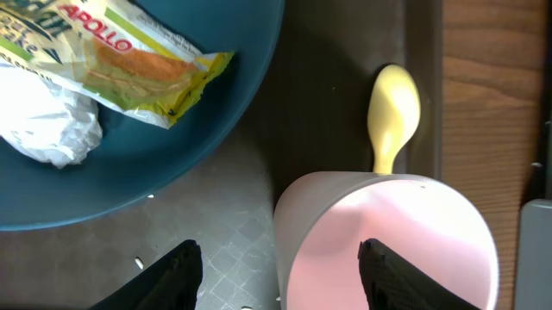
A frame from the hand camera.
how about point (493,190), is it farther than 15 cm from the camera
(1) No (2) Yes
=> 2
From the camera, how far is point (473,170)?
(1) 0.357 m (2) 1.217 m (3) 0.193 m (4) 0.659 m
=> 3
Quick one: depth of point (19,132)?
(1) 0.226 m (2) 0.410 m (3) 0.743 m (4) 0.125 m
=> 4
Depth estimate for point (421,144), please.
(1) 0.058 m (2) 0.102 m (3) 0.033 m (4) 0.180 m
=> 4
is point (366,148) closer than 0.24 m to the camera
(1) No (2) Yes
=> 2
